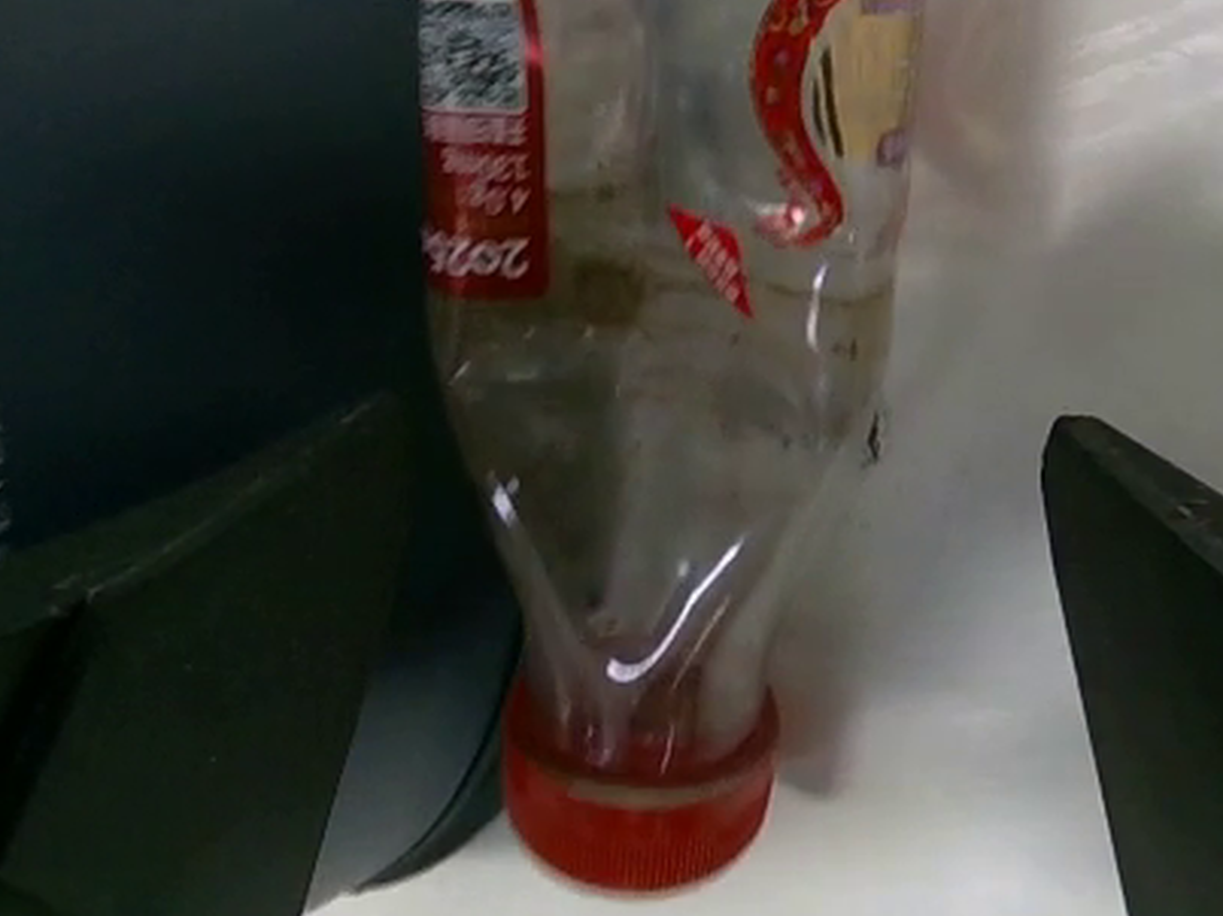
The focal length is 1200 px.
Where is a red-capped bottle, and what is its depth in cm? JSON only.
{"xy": [653, 259], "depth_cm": 14.2}
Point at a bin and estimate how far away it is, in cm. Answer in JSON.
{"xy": [80, 171], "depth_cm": 13.8}
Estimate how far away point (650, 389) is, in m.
0.148
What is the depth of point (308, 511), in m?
0.117
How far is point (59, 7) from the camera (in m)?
0.146
